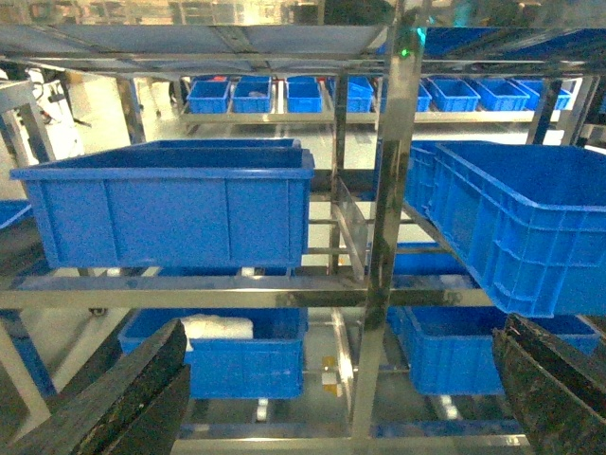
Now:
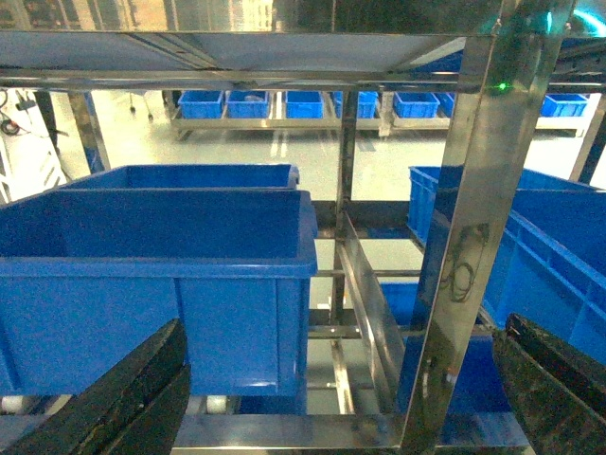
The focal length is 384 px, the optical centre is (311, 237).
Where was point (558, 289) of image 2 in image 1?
[471, 194]
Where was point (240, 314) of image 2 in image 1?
[264, 207]
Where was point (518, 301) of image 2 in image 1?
[453, 213]
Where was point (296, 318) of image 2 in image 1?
[300, 212]
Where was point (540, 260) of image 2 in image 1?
[462, 178]
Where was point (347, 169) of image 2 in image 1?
[339, 146]
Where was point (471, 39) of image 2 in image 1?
[388, 29]
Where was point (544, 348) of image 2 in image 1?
on the gripper
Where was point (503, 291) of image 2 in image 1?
[445, 210]
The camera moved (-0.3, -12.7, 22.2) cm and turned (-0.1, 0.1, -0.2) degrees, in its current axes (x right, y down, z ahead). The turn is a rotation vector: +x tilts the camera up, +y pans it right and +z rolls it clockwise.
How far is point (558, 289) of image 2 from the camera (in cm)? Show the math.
In image 1: (471, 194)
Lens distortion: small
Without the rotation = (471, 194) rotated by (0.1, -0.1, 0.2) degrees = (470, 194)
Parallax in y = 194 - 289 = -95 px
Pixels from centre = 194 - 237 = -43 px
Depth = (focal length × move down - pixels from centre × move ahead) / parallax = (384 × (-12.7) - (-43) × 22.2) / (-95) = (-4876.8 - (-954.6)) / (-95) = -3922.2 / (-95) = 41.3 cm
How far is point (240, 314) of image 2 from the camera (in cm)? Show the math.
In image 1: (264, 207)
Lens distortion: small
Without the rotation = (264, 207) rotated by (0.1, -0.1, 0.2) degrees = (263, 206)
Parallax in y = 206 - 314 = -108 px
Pixels from centre = 206 - 237 = -31 px
Depth = (focal length × move down - pixels from centre × move ahead) / parallax = (384 × (-12.7) - (-31) × 22.2) / (-108) = (-4876.8 - (-688.2)) / (-108) = -4188.6 / (-108) = 38.8 cm
